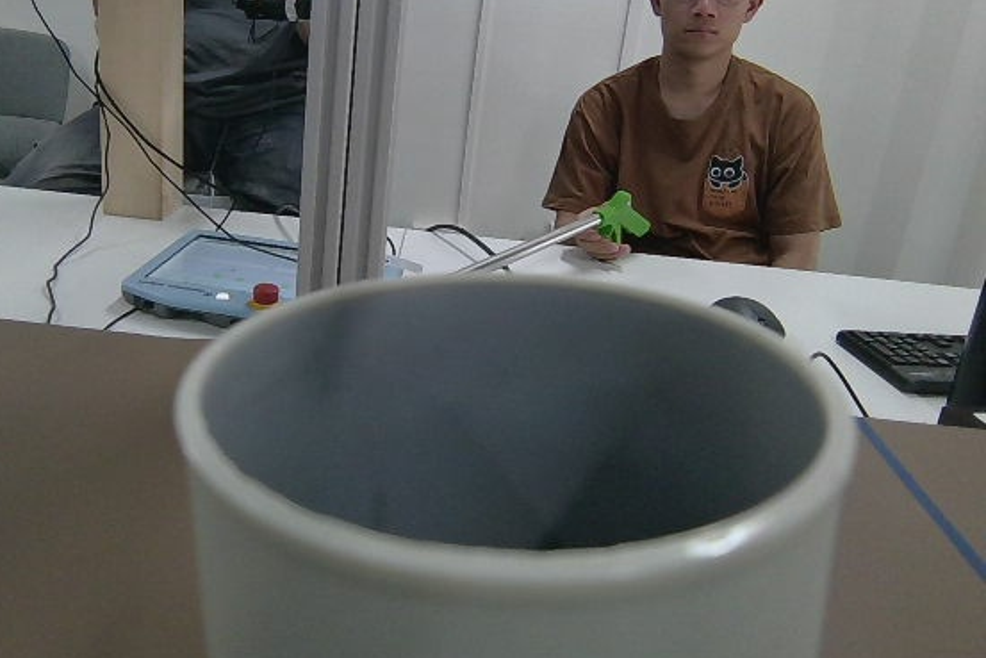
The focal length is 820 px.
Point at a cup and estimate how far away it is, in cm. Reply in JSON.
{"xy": [464, 469], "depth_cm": 14.8}
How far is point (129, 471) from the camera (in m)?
0.484
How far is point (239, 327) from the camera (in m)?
0.128
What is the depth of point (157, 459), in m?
0.498
